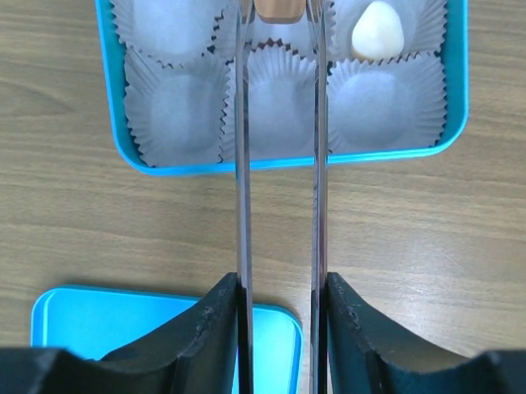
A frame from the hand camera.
To measure how far the white oval chocolate located at (376, 35) is from the gripper, holding the tape's zero end at the gripper, which way would the tape run as seen from the camera, right or left?
right
Suppose I mirror this picture across its horizontal axis. Would the blue box located at (456, 44) then appear on the left or right?
right
